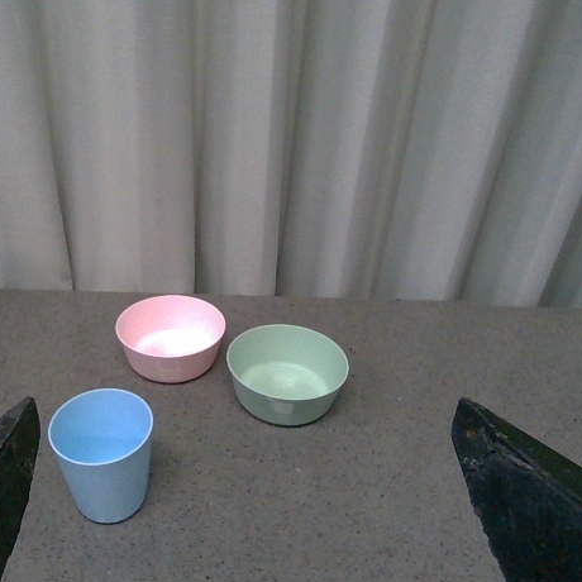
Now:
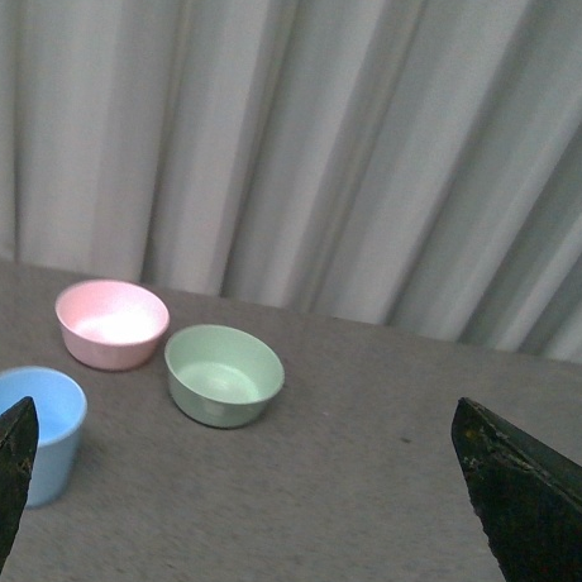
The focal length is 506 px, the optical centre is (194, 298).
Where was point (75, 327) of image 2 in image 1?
[136, 345]
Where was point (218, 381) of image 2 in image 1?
[283, 379]
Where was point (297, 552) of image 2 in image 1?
[387, 544]
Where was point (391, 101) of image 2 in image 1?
[422, 69]
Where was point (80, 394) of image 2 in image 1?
[146, 409]
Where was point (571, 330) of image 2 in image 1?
out of view
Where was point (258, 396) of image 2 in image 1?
[326, 389]
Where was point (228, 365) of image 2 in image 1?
[292, 362]
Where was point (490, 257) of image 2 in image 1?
[559, 211]
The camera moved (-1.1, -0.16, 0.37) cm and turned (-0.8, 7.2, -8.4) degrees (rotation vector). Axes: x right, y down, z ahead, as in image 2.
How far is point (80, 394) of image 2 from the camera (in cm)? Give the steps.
Match in image 1: (146, 409)
Lens distortion: small
Corrected for the turn = (146, 409) rotated by (0.8, -7.2, 8.4) degrees = (66, 391)
Shift in x = 66 - 80 = -14 px
Pixels from centre = 66 - 194 = -128 px
Depth = (focal length · move right - pixels from centre · move ahead) / shift = (506 · (-1.1) - (-128) · 0.37) / (-14) = (-556.6 - (-47.36)) / (-14) = -509.24 / (-14) = 36.4 cm
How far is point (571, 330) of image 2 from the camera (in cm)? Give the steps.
Match in image 1: out of view, so can't triangulate
Depth by eye ≈ 71.4 cm
